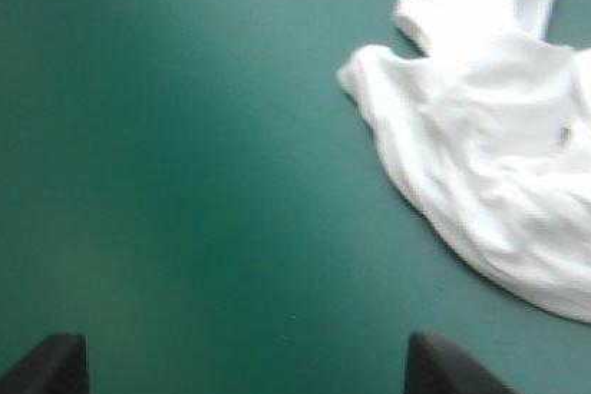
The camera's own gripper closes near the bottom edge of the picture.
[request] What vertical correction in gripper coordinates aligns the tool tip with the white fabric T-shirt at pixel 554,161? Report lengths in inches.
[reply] down 2.1
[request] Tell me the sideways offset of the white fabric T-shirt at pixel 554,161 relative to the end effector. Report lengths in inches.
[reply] right 7.0
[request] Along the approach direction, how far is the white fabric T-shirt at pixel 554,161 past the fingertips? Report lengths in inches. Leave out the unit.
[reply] 11.3
